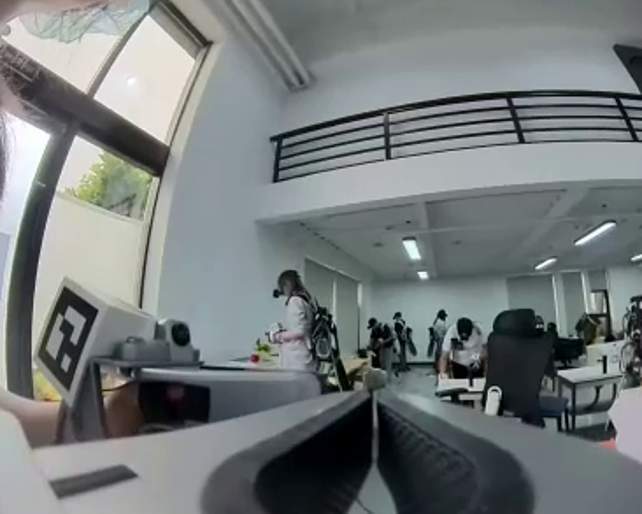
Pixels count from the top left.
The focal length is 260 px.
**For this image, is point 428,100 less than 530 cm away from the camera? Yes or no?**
Yes

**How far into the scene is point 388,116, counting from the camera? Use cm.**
301.2 cm

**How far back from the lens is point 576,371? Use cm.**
164.2 cm

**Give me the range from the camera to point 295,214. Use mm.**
3197 mm

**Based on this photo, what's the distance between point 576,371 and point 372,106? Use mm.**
3863 mm

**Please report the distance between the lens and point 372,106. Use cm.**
317.5 cm

